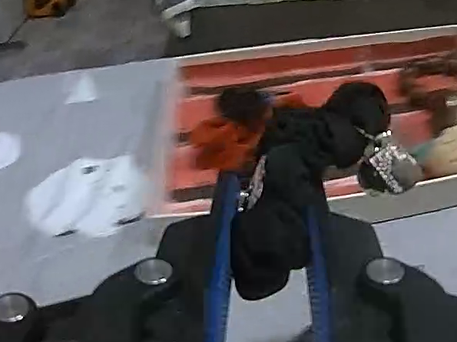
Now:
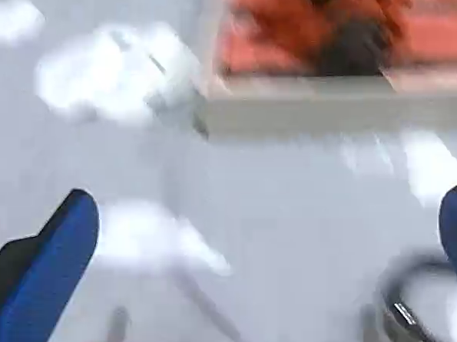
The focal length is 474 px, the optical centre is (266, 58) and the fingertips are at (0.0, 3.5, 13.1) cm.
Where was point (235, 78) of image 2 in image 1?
[179, 199]
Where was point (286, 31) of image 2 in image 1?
[221, 154]
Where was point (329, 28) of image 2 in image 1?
[256, 150]
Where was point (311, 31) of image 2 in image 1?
[242, 153]
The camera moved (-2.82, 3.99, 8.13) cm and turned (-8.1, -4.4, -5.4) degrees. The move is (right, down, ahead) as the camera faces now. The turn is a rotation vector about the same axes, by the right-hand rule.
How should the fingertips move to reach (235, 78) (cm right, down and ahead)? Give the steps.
Match in image 1: (179, 199)
Lens distortion: too large to triangulate
Depth: about 29.4 cm
Right of the camera = (x - centre x) * depth / focal length = (235 - 266) * 29.4 / 474 = -1.9 cm
Down from the camera = (y - centre y) * depth / focal length = (78 - 58) * 29.4 / 474 = 1.2 cm
From the fingertips = (right, down, depth) - fingertips = (-1.9, 1.2, 29.4) - (0.0, 3.5, 13.1) = (-1.9, -2.3, 16.3) cm
Would the fingertips close on that exact spot? no
